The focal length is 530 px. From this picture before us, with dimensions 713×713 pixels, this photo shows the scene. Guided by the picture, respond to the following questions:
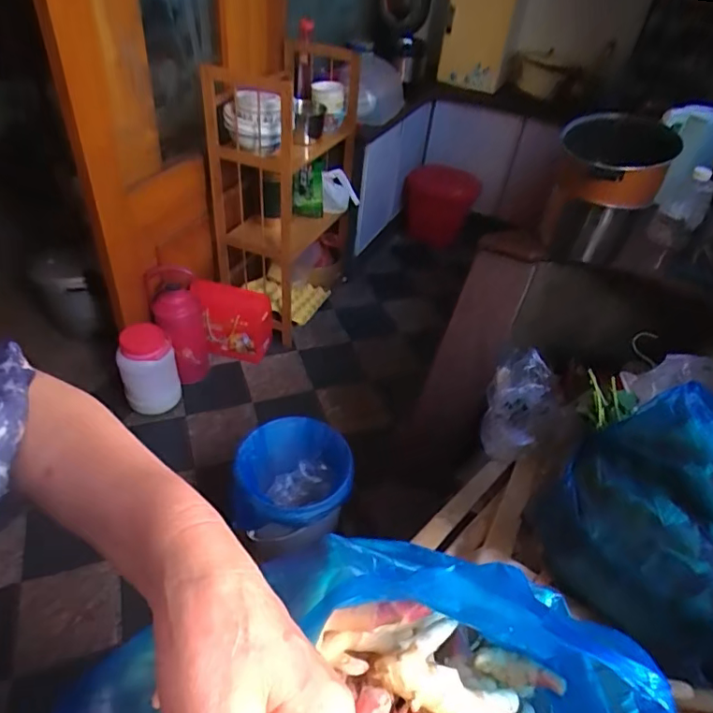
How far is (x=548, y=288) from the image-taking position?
4.518 feet

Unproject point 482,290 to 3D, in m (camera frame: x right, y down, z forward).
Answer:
(0.334, -0.175, 1.405)

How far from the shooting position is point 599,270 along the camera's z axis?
1347mm

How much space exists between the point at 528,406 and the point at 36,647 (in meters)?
1.32

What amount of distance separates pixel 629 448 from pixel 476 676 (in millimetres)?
457

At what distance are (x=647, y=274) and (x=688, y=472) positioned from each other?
948 millimetres

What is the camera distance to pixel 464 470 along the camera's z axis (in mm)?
1481

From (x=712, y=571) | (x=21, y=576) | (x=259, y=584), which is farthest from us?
(x=21, y=576)

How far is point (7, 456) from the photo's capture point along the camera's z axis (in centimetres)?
29.6

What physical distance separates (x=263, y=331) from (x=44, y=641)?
4.080 ft

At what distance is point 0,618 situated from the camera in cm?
130.7

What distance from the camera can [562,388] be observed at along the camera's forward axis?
1.45 m

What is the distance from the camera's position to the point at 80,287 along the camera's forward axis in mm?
2053

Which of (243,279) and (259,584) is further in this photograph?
(243,279)

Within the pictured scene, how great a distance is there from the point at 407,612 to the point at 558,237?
1.11 meters

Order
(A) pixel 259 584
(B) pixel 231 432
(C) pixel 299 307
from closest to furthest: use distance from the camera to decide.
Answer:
(A) pixel 259 584 < (B) pixel 231 432 < (C) pixel 299 307

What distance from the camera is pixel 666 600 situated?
0.61 meters

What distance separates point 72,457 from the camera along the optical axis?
288 millimetres

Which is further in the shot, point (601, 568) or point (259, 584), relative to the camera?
point (601, 568)

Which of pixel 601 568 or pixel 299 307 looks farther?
pixel 299 307

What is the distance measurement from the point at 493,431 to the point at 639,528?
0.60 m

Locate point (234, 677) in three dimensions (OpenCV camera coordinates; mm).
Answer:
(-43, 113, 186)

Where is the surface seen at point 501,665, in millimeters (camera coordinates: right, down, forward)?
(112, 240, 412)
